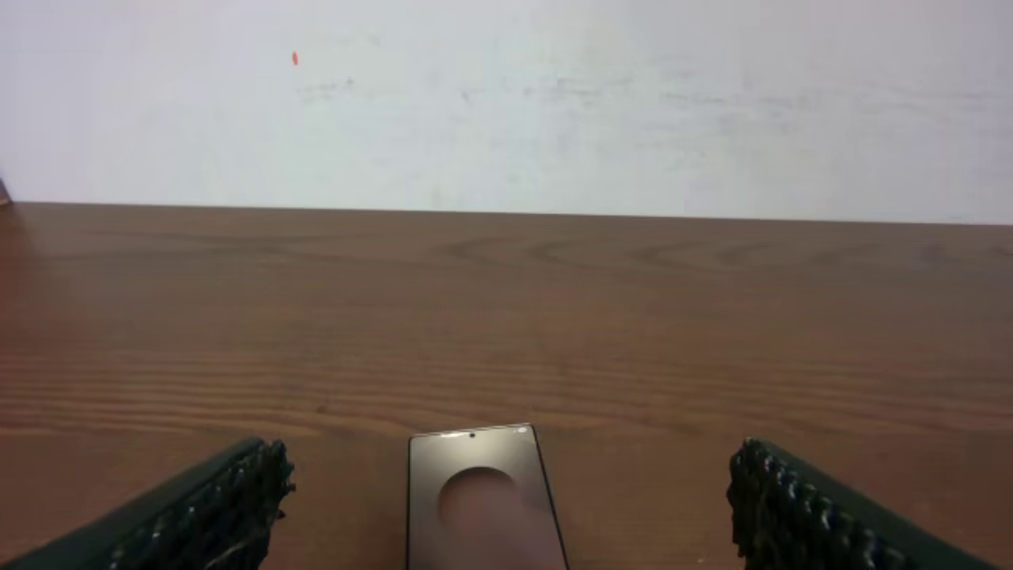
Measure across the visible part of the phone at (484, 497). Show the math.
True span ≈ 7.7 cm
Endpoints: (409, 497), (551, 497)
Apparent span = 551 - 409 = 142 px
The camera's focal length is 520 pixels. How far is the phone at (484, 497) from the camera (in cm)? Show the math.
Distance from the camera = focal length * true span / apparent span = 520 * 7.7 / 142 = 28.2 cm
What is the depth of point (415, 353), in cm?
38.1
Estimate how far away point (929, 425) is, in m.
0.340
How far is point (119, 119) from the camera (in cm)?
56.4
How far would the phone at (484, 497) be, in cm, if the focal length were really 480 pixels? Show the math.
Distance from the camera = focal length * true span / apparent span = 480 * 7.7 / 142 = 26.0 cm
